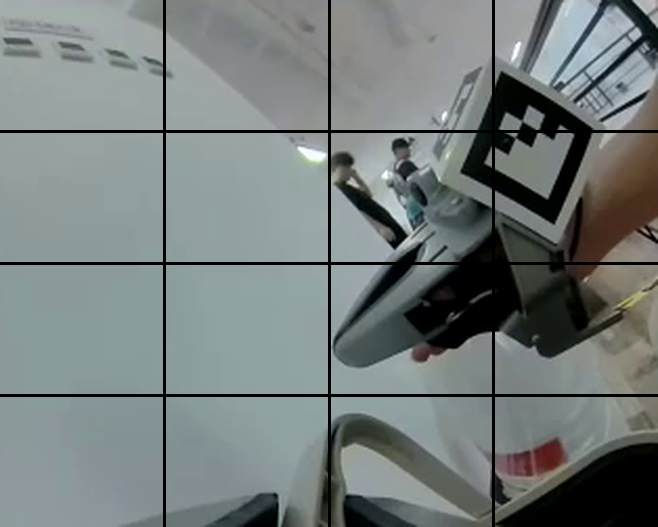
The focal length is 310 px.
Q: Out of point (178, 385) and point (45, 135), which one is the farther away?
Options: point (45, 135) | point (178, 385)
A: point (45, 135)
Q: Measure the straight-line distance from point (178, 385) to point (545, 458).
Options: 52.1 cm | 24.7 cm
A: 52.1 cm
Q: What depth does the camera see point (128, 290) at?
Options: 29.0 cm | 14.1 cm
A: 29.0 cm
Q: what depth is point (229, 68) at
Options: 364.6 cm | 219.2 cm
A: 364.6 cm
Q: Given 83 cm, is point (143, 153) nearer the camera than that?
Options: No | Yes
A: Yes
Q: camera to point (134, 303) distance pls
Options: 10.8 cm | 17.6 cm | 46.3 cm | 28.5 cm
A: 28.5 cm
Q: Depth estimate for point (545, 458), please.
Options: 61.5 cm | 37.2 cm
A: 37.2 cm
